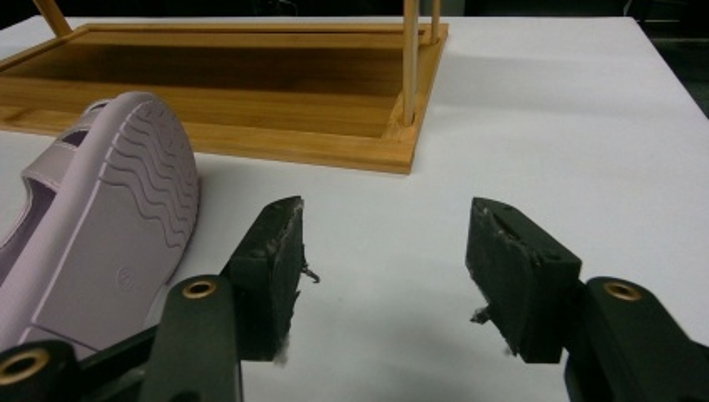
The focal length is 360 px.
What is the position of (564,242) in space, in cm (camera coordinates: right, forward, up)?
(9.6, 16.4, -1.9)

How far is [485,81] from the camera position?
28.2 centimetres

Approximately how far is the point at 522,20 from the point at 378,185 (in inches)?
11.49

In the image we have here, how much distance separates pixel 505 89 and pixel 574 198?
11.9 cm

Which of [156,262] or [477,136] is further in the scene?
[477,136]

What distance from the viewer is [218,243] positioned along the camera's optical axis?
182 mm

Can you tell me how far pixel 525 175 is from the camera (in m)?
0.20

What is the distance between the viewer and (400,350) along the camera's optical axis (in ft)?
0.44

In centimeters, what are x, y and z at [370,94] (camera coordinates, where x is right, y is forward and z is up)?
(1.2, 27.1, 7.9)

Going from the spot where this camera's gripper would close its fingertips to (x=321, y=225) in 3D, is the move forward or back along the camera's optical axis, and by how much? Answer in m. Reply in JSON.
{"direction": "forward", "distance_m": 0.072}

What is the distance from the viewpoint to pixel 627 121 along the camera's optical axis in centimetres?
22.8

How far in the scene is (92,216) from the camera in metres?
0.12

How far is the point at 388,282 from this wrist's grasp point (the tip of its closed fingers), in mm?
54

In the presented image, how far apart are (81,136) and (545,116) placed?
25.4cm

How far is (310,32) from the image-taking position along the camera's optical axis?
38.2 cm

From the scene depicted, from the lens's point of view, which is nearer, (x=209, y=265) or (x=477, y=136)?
(x=209, y=265)

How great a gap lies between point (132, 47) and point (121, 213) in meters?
0.36

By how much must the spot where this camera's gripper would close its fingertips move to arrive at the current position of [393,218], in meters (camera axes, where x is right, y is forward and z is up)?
(0.011, 0.071, -0.002)

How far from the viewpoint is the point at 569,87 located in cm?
26.4

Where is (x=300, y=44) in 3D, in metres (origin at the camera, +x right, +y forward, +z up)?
(-0.053, 0.362, 0.156)

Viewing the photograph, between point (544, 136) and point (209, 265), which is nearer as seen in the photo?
point (209, 265)

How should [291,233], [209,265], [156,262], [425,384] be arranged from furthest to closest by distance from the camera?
[209,265], [156,262], [425,384], [291,233]

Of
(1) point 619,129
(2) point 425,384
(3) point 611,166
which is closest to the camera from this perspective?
(2) point 425,384

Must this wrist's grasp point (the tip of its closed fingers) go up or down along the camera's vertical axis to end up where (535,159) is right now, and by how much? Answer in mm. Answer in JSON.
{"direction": "up", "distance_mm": 30}

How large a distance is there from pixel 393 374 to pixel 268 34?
1.222 feet

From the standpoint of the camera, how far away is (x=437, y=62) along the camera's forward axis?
296 mm

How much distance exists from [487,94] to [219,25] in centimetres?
31.7
